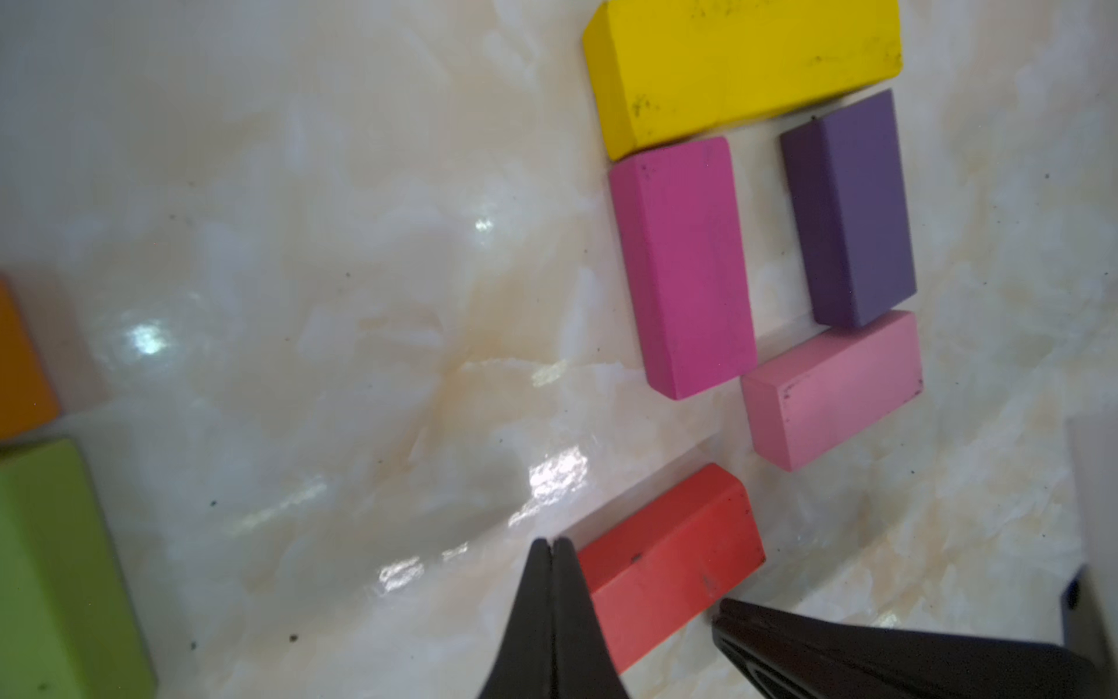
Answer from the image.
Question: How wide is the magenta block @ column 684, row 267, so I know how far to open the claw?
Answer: 31mm

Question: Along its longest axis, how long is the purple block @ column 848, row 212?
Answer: 60mm

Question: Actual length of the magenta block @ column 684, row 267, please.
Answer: 59mm

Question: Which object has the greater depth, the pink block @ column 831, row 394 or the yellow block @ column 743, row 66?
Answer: the pink block

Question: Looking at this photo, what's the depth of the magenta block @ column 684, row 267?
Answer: 99mm

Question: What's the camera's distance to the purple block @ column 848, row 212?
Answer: 113mm

